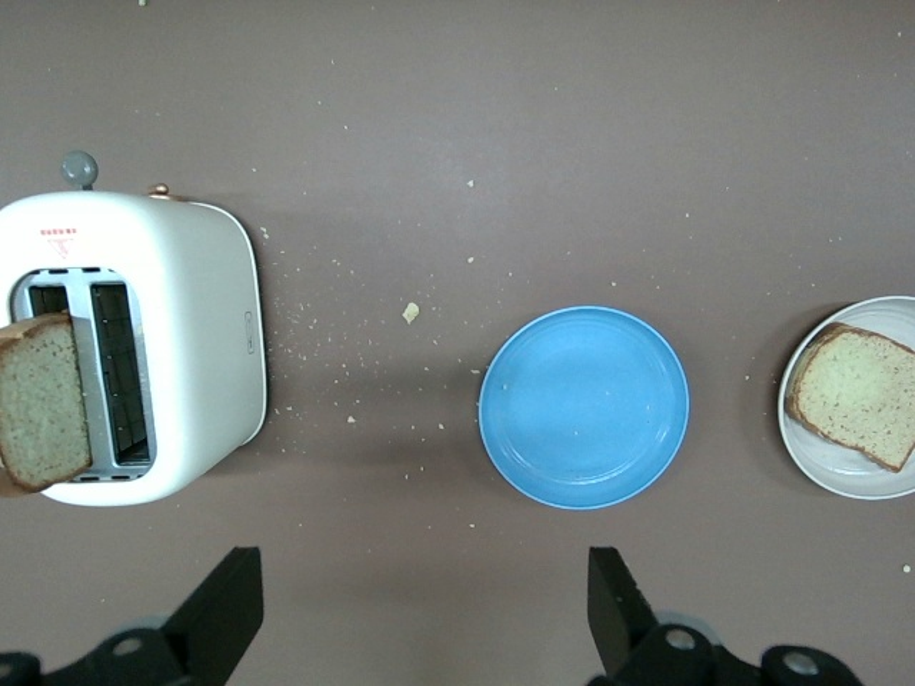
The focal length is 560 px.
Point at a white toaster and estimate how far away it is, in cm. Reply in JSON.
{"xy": [153, 272], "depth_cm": 36.8}
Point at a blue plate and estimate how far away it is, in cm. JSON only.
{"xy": [586, 393], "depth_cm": 53.7}
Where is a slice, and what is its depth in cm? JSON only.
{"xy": [43, 413], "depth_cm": 34.7}
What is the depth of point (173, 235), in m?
0.384
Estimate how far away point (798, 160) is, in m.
0.508
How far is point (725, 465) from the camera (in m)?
0.557
